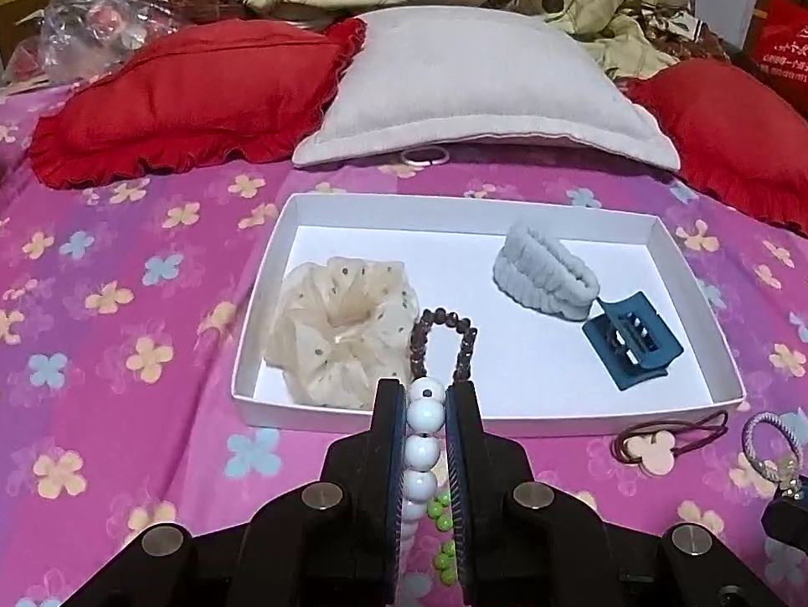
Taking x to grow rightward, would the offset dx = x_object - x_centre for the grey scrunchie be negative or positive?
Positive

If the grey scrunchie were knocked straight sideways toward the closer of the photo's left and right edges, which edge would it head for, left or right?
Right

